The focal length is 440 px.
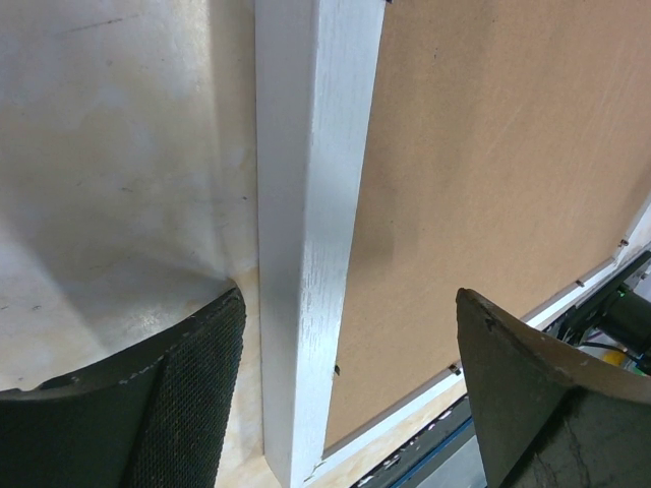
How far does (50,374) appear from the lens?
12.6cm

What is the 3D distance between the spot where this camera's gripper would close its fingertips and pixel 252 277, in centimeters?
3.4

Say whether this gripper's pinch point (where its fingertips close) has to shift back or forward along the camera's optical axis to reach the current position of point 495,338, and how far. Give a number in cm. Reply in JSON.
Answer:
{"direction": "back", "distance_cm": 4.4}

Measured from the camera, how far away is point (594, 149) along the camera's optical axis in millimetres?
270

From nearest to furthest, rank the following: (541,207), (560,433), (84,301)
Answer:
(560,433)
(84,301)
(541,207)

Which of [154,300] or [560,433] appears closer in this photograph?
[560,433]

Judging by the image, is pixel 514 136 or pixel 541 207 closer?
pixel 514 136

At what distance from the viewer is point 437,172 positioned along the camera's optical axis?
0.18 metres

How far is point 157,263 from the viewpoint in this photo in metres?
0.13

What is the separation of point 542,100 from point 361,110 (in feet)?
0.43

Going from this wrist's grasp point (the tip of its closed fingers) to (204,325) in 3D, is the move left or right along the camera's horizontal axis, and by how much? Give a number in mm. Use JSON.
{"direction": "left", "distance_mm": 39}

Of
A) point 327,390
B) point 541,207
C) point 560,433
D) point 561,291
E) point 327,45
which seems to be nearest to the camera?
point 560,433

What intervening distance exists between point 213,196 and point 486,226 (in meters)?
0.16

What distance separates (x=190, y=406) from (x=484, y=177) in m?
0.16

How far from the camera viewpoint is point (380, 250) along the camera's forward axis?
0.590 feet

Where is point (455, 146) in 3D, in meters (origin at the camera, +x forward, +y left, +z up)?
(0.174, -0.052, 0.039)

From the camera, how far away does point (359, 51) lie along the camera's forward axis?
9.9 centimetres

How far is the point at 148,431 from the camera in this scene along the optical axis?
79 millimetres

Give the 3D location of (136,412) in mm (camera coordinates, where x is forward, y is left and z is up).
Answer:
(75, 31, -28)

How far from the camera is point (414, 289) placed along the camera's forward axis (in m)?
0.22

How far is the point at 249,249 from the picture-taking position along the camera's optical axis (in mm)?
144

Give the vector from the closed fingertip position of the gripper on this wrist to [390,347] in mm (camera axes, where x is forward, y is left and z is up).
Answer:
(86, -26, -36)

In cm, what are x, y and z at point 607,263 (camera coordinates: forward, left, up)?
(44.2, -29.6, -2.1)

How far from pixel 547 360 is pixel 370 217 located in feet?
0.30

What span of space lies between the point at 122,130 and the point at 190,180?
0.02 metres

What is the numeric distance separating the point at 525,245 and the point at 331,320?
0.18 meters

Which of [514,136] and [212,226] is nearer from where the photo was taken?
[212,226]
